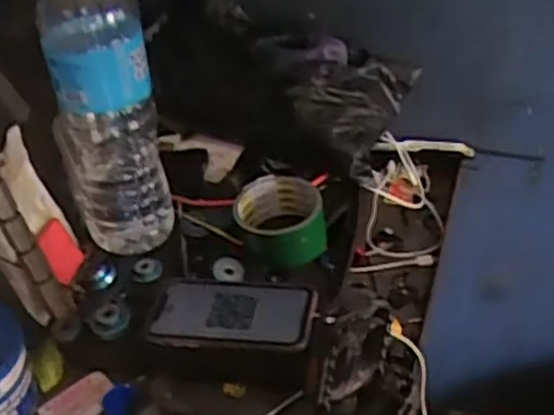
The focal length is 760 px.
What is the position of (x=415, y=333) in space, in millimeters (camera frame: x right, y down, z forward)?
(136, 124, 742)

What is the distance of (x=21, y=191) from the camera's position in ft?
2.35

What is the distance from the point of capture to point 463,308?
1128mm

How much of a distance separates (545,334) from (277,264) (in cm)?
56.2

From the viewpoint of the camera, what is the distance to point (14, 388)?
65.3 cm

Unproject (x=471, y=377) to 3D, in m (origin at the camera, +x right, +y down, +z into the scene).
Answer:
(0.311, 0.272, 1.210)

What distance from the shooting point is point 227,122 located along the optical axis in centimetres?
89.9

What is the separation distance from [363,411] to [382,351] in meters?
0.06

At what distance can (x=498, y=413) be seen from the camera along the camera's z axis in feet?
4.07

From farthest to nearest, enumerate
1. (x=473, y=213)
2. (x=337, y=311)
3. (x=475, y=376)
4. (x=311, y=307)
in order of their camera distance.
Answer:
(x=475, y=376)
(x=473, y=213)
(x=311, y=307)
(x=337, y=311)

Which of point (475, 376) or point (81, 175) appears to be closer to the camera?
point (81, 175)

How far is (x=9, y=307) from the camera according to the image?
2.230 feet

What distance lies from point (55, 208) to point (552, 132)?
573mm

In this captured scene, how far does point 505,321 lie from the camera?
1.12 metres

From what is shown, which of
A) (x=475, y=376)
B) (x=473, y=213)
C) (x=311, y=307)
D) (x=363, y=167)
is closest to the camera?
(x=311, y=307)

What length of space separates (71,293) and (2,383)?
111mm

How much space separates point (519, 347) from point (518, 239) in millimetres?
214

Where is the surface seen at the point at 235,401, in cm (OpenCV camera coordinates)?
(-3.8, 18.0, 70.6)

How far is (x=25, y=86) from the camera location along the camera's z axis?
29.71 inches

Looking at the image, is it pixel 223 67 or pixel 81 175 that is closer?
pixel 81 175

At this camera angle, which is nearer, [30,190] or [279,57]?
[30,190]

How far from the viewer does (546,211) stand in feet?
3.21

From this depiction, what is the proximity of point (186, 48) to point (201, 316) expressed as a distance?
329mm
